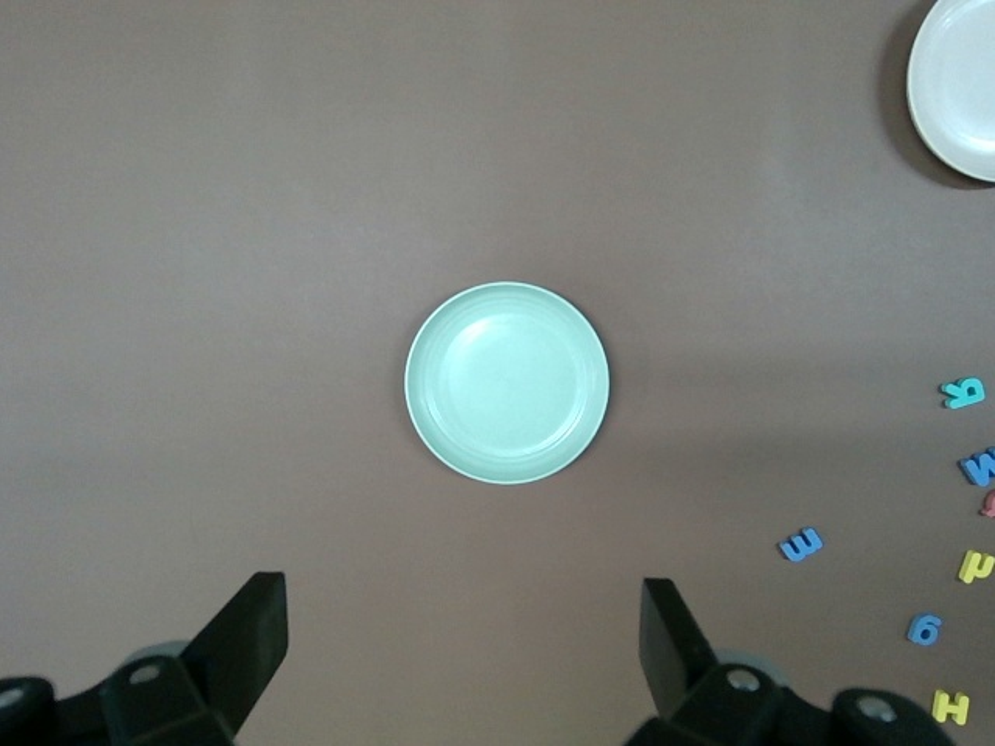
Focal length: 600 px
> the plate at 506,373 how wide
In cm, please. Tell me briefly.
19.9 cm, roughly.
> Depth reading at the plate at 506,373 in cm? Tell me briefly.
Maybe 60.9 cm.
